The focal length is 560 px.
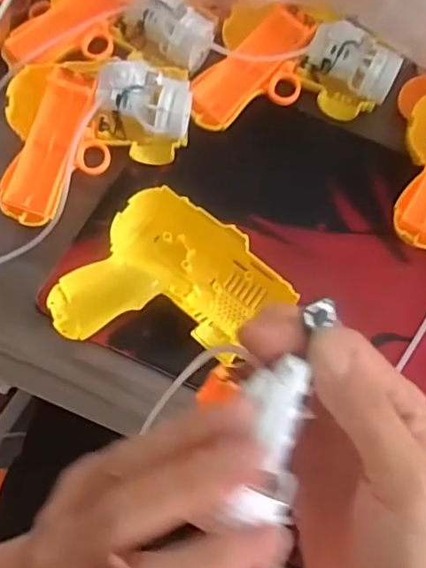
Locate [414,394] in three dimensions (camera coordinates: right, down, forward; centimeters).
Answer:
(7.6, 4.2, 21.3)

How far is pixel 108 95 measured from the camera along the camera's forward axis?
1.309 ft

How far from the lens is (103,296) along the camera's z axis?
0.379 meters

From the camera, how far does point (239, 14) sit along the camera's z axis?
445 mm

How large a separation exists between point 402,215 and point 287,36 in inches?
6.42

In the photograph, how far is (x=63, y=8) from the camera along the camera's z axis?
0.440m

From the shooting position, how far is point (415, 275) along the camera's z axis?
40.5cm

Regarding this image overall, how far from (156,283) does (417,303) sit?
184 mm

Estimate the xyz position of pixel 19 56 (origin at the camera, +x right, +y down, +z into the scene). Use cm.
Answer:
(-14.9, -17.5, 43.1)

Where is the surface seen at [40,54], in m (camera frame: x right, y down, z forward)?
(-0.133, -0.176, 0.432)

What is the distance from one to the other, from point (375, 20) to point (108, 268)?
0.265 m

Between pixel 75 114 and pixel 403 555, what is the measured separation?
34.6 cm

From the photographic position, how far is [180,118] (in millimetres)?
394

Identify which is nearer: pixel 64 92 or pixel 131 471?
pixel 131 471

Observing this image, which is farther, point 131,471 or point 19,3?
point 19,3

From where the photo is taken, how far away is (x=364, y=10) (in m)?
0.421

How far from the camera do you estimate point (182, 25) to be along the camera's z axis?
414 millimetres

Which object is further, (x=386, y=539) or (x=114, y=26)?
(x=114, y=26)

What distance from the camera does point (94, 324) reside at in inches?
14.89

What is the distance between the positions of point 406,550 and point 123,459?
3.95 inches

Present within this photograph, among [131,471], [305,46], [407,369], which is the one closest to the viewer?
[131,471]

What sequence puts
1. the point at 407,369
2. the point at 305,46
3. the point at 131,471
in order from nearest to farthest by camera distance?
the point at 131,471 < the point at 407,369 < the point at 305,46
